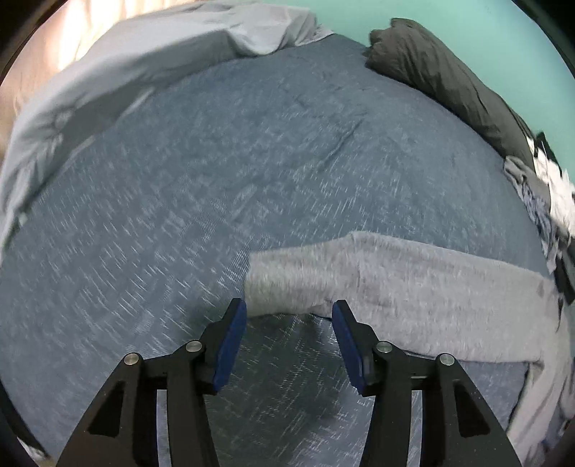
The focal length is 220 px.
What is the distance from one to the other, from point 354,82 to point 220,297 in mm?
556

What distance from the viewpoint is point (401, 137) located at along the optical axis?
0.332m

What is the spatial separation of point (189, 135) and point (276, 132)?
114 millimetres

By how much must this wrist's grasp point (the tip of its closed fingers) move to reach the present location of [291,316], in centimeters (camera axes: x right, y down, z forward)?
(0.3, 2.1, 3.7)

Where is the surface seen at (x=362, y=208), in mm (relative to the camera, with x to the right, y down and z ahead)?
(82, -41, 232)

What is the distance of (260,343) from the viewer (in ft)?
0.508

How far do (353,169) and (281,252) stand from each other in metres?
0.155

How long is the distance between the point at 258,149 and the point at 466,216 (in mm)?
338

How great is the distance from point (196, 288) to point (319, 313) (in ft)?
0.328

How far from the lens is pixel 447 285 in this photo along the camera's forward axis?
18.7cm

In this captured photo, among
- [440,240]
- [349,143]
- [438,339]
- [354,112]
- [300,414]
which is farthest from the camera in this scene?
[354,112]

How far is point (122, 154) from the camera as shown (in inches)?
8.23

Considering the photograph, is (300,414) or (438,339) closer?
(300,414)

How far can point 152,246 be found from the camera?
0.558ft

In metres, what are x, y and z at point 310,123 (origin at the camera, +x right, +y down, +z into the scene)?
(0.033, -0.181, 0.292)

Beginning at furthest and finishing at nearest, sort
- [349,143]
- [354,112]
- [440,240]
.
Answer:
[354,112], [349,143], [440,240]

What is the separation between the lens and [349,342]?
88 millimetres

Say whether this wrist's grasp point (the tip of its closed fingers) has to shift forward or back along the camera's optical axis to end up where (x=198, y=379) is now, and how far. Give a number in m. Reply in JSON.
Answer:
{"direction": "back", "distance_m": 0.068}

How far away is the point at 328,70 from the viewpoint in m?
0.432

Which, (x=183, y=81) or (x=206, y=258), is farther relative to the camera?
(x=183, y=81)

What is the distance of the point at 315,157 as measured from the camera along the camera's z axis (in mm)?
256

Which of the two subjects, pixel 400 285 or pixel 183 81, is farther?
pixel 183 81

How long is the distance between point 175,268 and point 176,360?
11.6 centimetres

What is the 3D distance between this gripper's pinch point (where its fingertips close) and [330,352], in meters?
0.067

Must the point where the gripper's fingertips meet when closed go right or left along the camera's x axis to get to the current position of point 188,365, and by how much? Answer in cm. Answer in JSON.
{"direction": "left", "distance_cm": 3.5}

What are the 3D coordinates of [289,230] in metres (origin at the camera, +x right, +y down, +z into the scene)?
(0.001, -0.014, 0.203)

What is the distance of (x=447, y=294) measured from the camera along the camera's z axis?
0.184m
